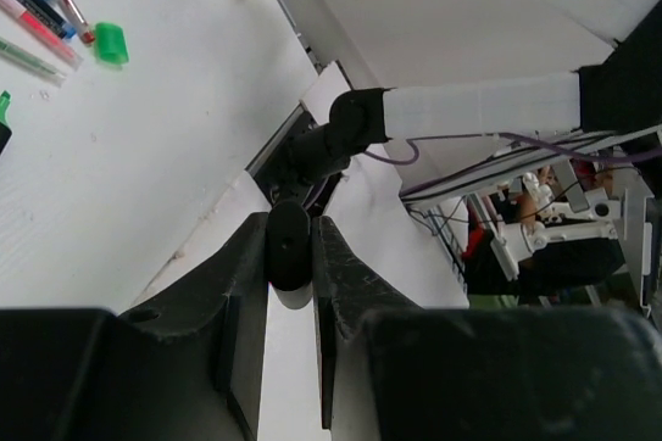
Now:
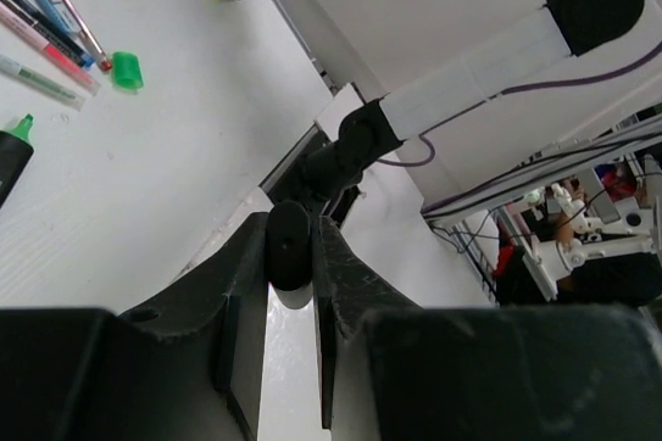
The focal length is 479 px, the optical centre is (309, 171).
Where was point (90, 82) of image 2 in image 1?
[72, 55]
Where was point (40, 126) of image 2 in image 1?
[18, 104]
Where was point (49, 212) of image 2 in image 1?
[29, 201]
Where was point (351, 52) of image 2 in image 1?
[338, 30]
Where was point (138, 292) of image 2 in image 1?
[124, 285]
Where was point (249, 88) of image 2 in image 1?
[236, 65]
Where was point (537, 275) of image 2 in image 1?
[500, 256]
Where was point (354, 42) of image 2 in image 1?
[341, 19]
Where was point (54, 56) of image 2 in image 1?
[31, 25]
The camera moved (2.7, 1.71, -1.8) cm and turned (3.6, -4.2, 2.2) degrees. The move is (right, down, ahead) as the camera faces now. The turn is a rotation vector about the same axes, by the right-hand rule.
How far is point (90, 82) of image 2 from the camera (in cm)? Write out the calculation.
In image 1: (72, 55)
Lens distortion: small
With the camera's turn undone = (72, 55) rotated by (-3.6, 4.2, -2.2) degrees = (113, 98)
Parallax in x = 113 - 90 = 23 px
Pixels from centre = 113 - 309 = -196 px
Depth = (focal length * move right - pixels from centre * move ahead) / parallax = (479 * 2.7 - (-196) * (-1.8)) / 23 = (1293.3 - 352.8) / 23 = 940.5 / 23 = 40.9 cm
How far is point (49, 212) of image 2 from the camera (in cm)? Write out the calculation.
In image 1: (29, 201)
Lens distortion: small
With the camera's turn undone = (29, 201) rotated by (-3.6, 4.2, -2.2) degrees = (74, 239)
Parallax in y = 239 - 212 = 27 px
Pixels from centre = 239 - 171 = 68 px
Depth = (focal length * move down - pixels from centre * move ahead) / parallax = (479 * 1.71 - 68 * (-1.8)) / 27 = (819.09 - (-122.4)) / 27 = 941.49 / 27 = 34.9 cm
